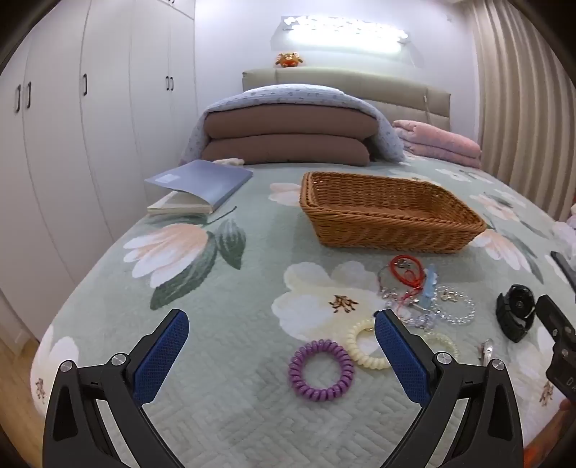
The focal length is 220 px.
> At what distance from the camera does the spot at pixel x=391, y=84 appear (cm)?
129.4 cm.
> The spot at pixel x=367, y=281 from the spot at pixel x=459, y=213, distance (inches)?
8.9 in.
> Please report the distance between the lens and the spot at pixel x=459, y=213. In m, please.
0.284 m.
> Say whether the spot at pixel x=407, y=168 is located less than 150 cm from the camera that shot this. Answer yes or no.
Yes.
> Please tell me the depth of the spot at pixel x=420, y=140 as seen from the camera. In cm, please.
106.1 cm.
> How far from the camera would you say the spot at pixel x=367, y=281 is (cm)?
23.9 cm.
